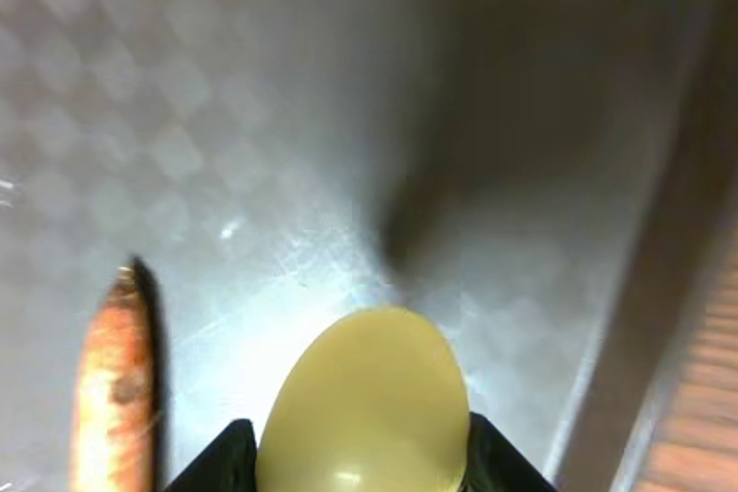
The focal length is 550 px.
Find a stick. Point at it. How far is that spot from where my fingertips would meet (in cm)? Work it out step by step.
Where the fingertips would meet: pixel (345, 464), depth ~ 9.5 cm
Stick: pixel (114, 402), depth ~ 14.7 cm
Forward = object depth - fingertip depth = 14.7 - 9.5 = 5.2 cm
Right of the fingertips ~ -6.2 cm
Down from the fingertips ~ 0.3 cm
Straight-line distance = sqrt(forward**2 + right**2 + down**2) = sqrt(5.2**2 + (-6.2)**2 + 0.3**2) = 8.1 cm
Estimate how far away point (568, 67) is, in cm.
12.7
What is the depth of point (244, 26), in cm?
13.5
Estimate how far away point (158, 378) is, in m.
0.162
